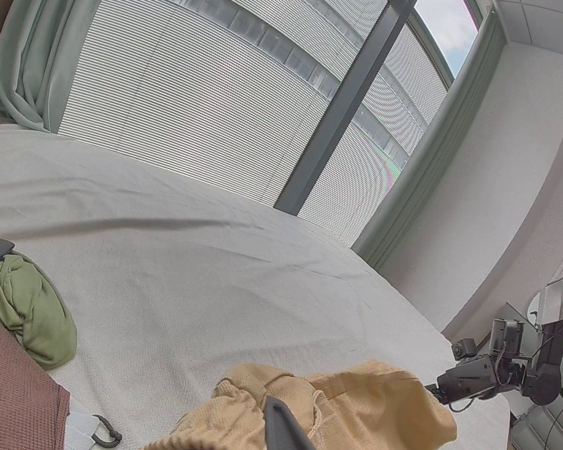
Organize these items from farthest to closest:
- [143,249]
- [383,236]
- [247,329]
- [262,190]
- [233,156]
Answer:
1. [383,236]
2. [262,190]
3. [233,156]
4. [143,249]
5. [247,329]

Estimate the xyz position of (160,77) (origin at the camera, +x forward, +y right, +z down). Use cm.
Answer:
(95.5, -50.0, -66.8)

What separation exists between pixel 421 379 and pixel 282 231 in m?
0.717

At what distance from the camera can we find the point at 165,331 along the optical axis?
0.271m

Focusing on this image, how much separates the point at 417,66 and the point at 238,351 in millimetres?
2102

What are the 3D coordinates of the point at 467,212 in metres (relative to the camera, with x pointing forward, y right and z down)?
(1.784, 1.481, -0.146)

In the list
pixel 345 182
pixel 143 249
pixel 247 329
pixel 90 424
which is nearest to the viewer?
pixel 90 424

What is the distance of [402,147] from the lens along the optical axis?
1802 mm

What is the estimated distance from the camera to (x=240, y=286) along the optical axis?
0.465m

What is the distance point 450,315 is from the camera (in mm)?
1659

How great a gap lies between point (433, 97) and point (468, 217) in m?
0.965

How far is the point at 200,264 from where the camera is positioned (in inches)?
18.11

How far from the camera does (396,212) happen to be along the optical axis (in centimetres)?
190.4

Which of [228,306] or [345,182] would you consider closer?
[228,306]

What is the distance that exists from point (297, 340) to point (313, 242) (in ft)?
2.476

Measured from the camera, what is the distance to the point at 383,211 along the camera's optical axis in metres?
1.864

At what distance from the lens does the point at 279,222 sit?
117.3 cm

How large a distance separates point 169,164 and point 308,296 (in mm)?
950

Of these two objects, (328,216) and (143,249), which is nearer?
(143,249)

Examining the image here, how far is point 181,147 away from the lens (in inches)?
45.15

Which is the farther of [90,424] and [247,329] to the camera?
[247,329]

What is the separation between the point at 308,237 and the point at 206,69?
91.4 centimetres

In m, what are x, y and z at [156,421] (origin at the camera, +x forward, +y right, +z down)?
(0.166, -0.114, 0.180)
